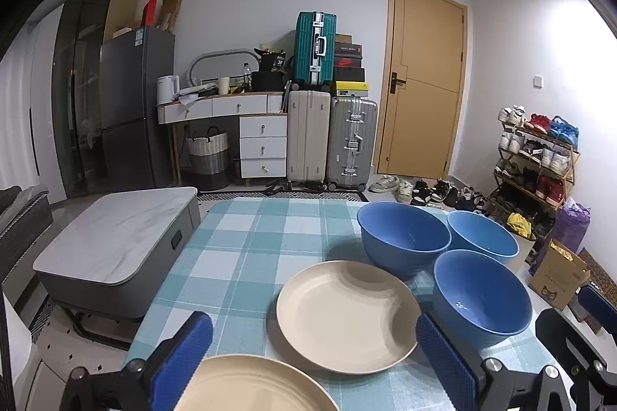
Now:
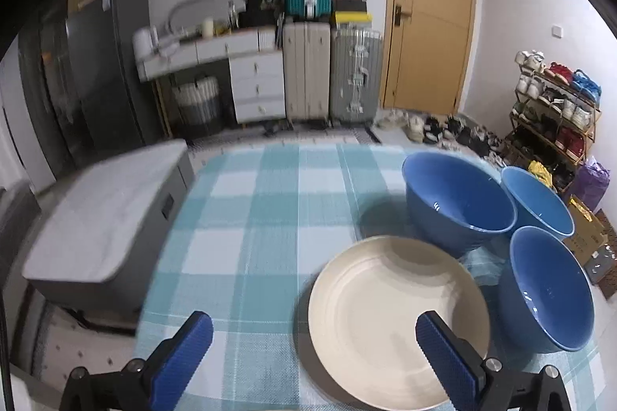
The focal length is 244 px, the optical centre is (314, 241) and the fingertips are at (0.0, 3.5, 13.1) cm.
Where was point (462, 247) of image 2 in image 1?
[405, 271]
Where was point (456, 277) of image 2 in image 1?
[398, 292]
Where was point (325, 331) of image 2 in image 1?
[288, 319]
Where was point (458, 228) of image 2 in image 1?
[394, 251]
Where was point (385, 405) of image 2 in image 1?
[330, 366]
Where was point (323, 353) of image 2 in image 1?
[287, 332]
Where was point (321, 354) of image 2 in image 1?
[285, 333]
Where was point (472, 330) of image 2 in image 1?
[407, 330]
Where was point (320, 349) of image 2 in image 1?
[285, 329]
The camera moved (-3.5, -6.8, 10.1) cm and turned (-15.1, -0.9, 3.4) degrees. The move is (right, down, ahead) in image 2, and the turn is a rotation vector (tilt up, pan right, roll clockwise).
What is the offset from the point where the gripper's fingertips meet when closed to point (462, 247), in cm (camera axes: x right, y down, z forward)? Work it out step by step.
Match in image 1: (405, 271)
Lens distortion: too large to triangulate
Estimated depth: about 25.4 cm
Right of the camera: about 17.8 cm
Down from the camera: about 0.7 cm
Offset = (right, down, depth) - fingertips = (17.8, 0.7, 25.4) - (0.0, 3.5, 13.1) = (17.8, -2.8, 12.3) cm
Between the fingers? no
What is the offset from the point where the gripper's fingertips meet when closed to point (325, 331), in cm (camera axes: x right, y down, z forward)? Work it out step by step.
Match in image 1: (288, 319)
Lens distortion: small
Corrected for the turn = (288, 319) rotated by (15.1, 0.9, -3.4) degrees = (296, 253)
Shift in y = 253 - 331 = -78 px
Pixels from centre = 253 - 241 = 12 px
Depth = (focal length * move down - pixels from centre * move ahead) / shift = (244 * (-6.8) - 12 * 10.1) / (-78) = (-1659.2 - 121.2) / (-78) = -1780.4 / (-78) = 22.8 cm
Right of the camera: about 1.1 cm
Down from the camera: about 8.8 cm
Offset = (right, down, depth) - fingertips = (1.1, 8.8, 22.8) - (0.0, 3.5, 13.1) = (1.1, 5.3, 9.7) cm
Between the fingers? no
